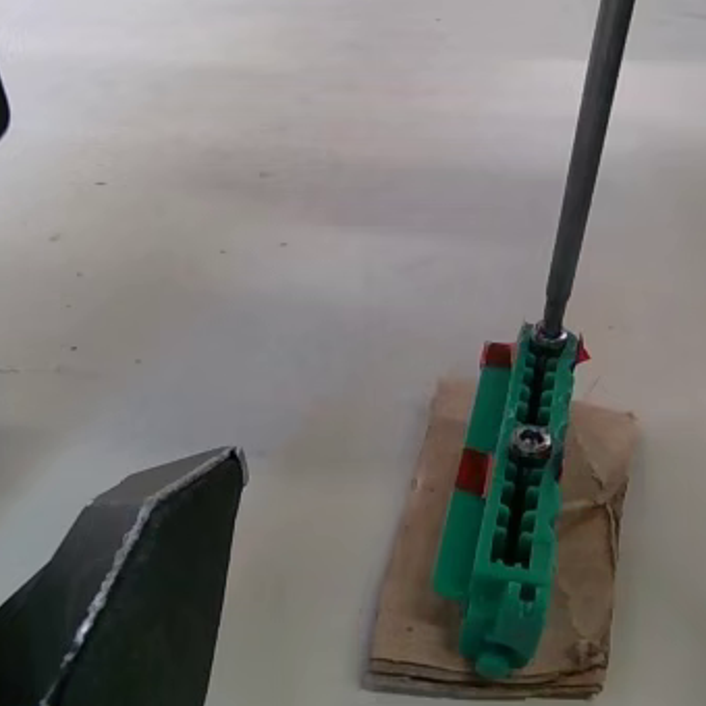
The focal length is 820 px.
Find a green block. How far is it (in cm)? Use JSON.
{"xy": [497, 538], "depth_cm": 9.2}
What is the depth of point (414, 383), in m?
0.131
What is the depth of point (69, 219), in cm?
16.2
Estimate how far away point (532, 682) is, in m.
0.092
